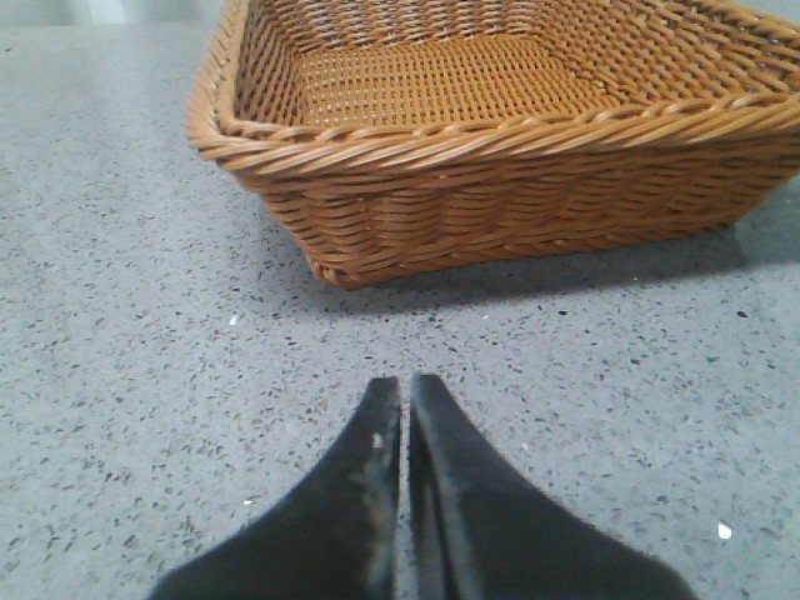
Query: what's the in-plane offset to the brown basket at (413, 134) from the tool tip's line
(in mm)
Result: 5 right; 49 up
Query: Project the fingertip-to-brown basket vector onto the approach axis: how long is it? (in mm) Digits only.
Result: 74
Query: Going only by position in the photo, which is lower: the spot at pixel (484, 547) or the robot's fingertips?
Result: the spot at pixel (484, 547)
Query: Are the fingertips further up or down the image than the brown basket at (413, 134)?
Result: down
